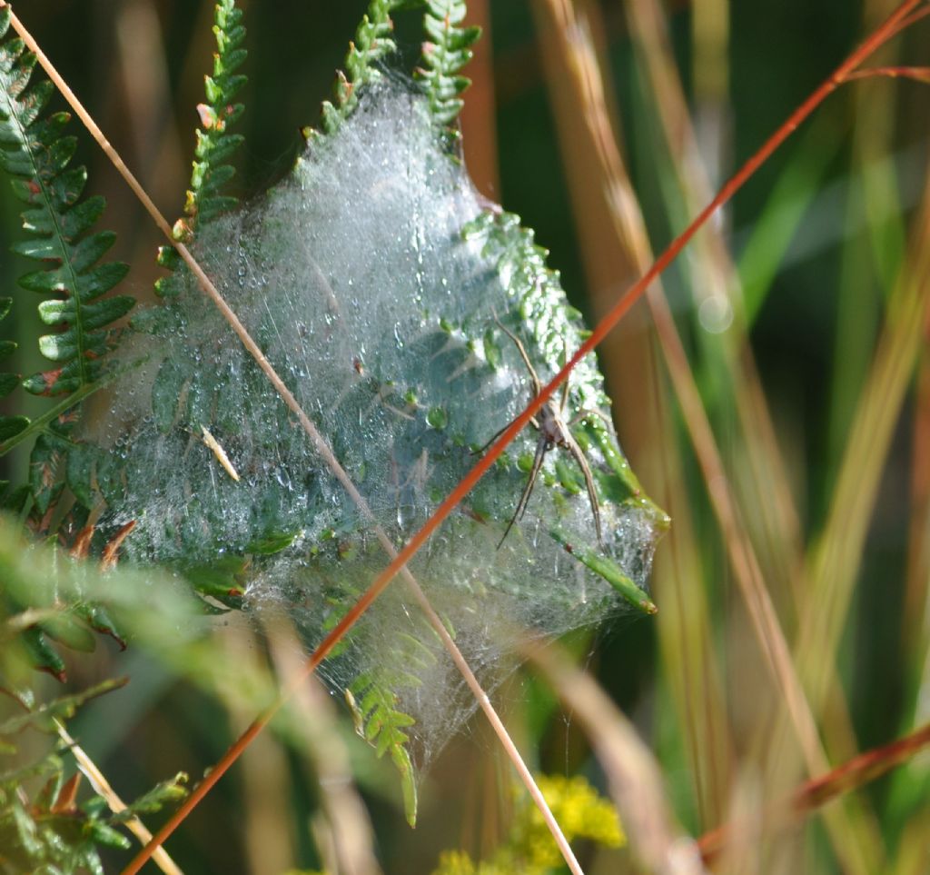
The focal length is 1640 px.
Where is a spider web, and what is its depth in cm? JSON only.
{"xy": [380, 413], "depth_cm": 30.8}
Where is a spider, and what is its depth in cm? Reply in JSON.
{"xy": [549, 442], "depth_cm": 29.8}
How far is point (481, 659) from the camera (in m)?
0.326
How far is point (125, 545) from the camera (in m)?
0.289
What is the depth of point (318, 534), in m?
0.292
